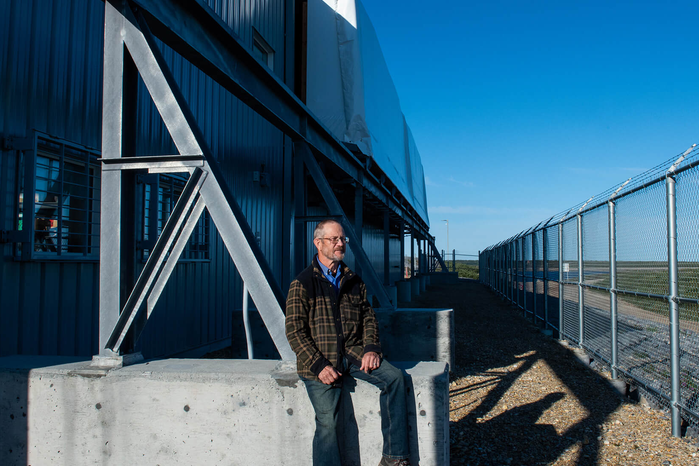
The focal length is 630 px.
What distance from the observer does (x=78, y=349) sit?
6266mm

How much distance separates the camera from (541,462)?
172 inches

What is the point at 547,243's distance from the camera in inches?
453

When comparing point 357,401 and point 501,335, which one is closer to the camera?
point 357,401

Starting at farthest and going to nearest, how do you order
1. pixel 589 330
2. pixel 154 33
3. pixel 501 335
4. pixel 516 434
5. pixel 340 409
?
pixel 501 335, pixel 589 330, pixel 516 434, pixel 154 33, pixel 340 409

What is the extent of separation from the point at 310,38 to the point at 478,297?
12.1m

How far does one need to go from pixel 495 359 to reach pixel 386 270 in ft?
21.6

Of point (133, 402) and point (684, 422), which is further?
point (684, 422)

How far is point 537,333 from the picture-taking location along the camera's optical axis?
1150cm

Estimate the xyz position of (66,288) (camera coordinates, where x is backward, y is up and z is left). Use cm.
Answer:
(-613, -51, 263)

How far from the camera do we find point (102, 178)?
3869 mm

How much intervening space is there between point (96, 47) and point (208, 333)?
13.6 ft

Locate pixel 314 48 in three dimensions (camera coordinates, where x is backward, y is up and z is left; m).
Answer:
(-11.83, 3.49, 0.64)

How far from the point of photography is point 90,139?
645 cm

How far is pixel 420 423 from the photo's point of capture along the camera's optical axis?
11.1 feet

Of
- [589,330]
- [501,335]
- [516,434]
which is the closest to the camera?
[516,434]

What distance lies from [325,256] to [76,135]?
12.8ft

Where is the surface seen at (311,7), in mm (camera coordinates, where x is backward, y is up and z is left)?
(-12116, 4379, 735)

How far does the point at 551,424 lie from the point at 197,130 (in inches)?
149

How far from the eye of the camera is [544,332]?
37.3 ft

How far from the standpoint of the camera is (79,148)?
6.28 meters

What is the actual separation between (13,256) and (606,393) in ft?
18.8

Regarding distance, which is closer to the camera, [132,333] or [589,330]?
[132,333]
